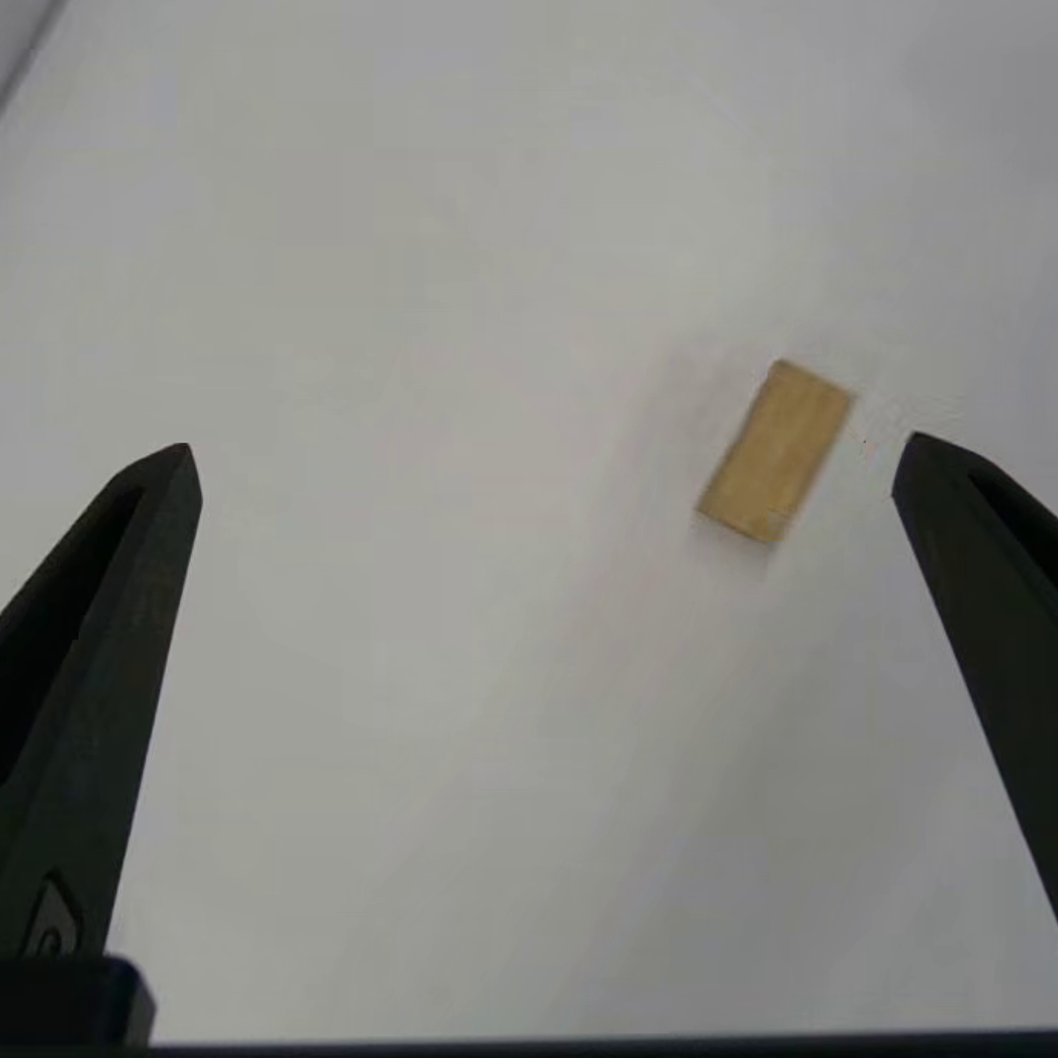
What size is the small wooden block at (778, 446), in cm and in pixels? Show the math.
True size ~ 5.9 cm
Edge pixels: (735, 529), (815, 377)
Size in pixels = sqrt((815 - 735)**2 + (529 - 377)**2) = 172 px
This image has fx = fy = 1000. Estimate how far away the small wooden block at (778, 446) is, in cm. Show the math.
Distance = focal length * true size / size in pixels = 1000 * 5.9 / 172 = 34.3 cm
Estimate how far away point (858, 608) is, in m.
0.365
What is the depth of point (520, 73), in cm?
39.5
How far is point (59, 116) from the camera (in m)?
0.427
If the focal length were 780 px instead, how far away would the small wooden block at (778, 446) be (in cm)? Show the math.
Distance = focal length * true size / size in pixels = 780 * 5.9 / 172 = 26.8 cm
